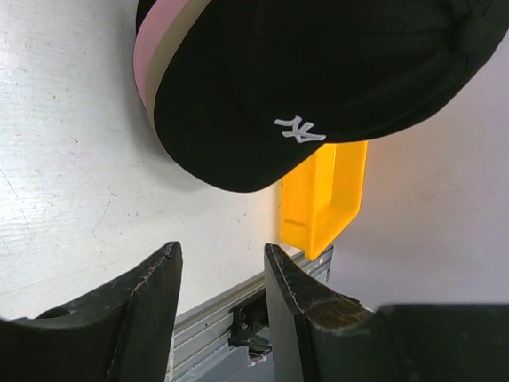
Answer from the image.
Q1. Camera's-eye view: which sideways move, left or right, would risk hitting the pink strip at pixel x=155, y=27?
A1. left

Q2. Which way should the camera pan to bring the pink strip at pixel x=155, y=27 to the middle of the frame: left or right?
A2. left

